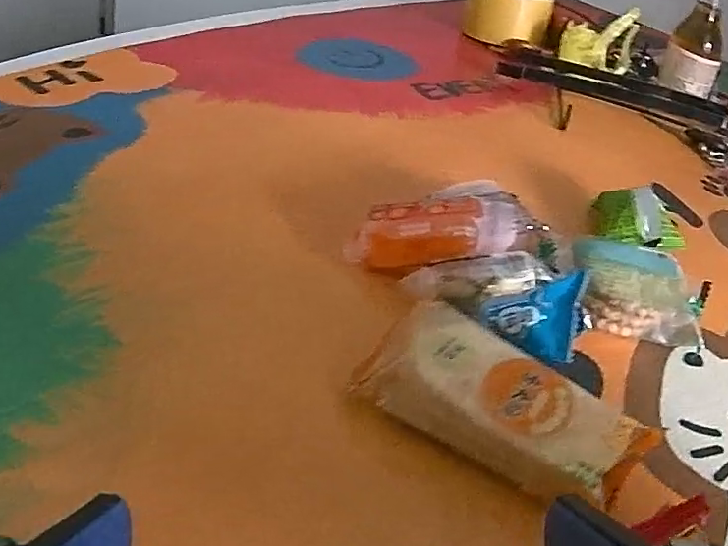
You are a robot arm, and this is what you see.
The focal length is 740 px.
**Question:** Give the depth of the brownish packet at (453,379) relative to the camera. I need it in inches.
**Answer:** Approximately 9.0 inches.

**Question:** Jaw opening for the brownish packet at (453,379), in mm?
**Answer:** roughly 38 millimeters

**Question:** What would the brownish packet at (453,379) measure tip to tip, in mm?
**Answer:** close to 92 millimeters

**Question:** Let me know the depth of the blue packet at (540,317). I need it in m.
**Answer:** I'd estimate 0.251 meters.

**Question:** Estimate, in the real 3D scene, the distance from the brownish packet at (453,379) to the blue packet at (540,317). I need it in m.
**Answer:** I get 0.045 meters.

